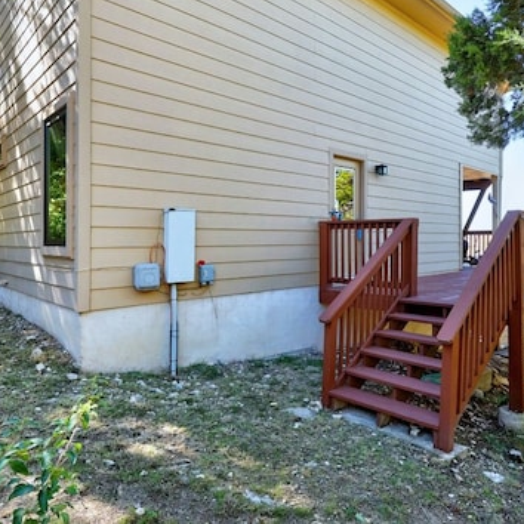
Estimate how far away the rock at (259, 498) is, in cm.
257.4
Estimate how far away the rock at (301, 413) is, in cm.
385.9
